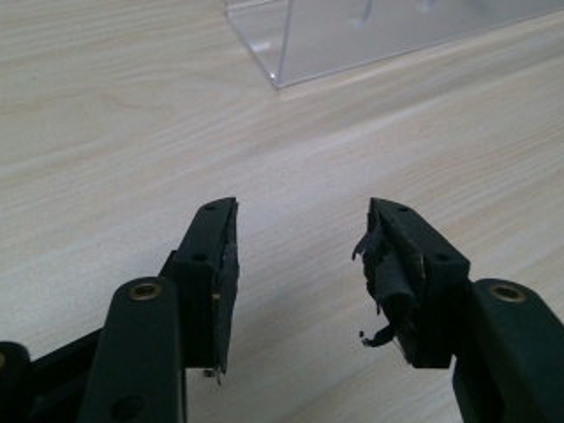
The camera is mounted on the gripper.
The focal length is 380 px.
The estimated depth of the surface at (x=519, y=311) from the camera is 6.4 cm.
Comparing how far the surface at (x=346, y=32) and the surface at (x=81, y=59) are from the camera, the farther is the surface at (x=346, y=32).
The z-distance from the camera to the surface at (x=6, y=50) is 17.5 cm.
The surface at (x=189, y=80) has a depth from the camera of 18.1 cm.
